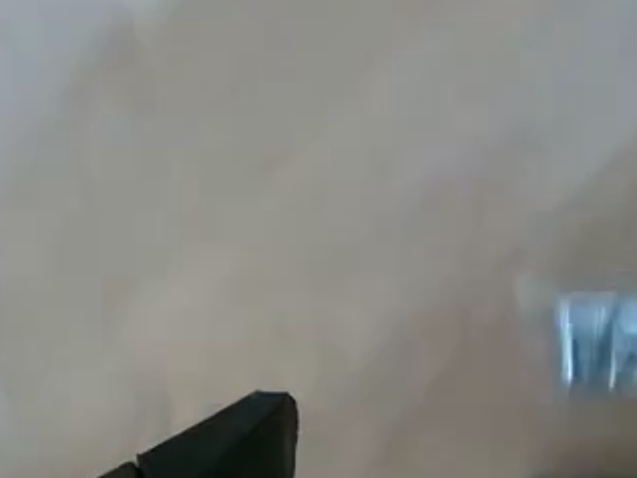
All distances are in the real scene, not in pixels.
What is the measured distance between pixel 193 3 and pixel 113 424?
11.0 centimetres

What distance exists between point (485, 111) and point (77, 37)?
0.357ft

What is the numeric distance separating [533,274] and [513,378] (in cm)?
2.3

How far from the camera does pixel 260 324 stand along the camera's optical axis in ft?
0.528

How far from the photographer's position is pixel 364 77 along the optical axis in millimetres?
147

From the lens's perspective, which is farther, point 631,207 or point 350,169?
point 350,169

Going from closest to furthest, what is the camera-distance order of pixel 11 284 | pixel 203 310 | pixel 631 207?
pixel 631 207 < pixel 203 310 < pixel 11 284

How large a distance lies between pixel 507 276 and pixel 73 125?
12.0 cm

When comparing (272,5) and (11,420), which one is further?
(11,420)

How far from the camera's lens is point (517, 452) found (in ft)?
0.437

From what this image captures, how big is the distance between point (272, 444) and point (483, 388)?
6.2 centimetres

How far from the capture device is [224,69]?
16.3 centimetres

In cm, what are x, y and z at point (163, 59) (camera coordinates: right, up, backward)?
(-3.6, 4.3, -17.1)

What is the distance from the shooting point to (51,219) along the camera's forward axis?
0.619 feet

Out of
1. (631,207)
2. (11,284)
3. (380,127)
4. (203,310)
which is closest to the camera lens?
(631,207)

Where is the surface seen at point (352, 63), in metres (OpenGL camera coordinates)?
(0.008, 0.039, -0.148)

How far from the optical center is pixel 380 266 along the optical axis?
0.480ft

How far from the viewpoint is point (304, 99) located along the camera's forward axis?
0.154m

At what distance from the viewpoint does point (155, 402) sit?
176mm

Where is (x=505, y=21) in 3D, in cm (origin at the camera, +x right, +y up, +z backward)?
(3.9, 4.5, -13.3)

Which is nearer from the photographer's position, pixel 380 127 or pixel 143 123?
pixel 380 127

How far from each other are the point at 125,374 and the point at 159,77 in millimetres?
77

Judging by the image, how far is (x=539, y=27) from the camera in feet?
0.425
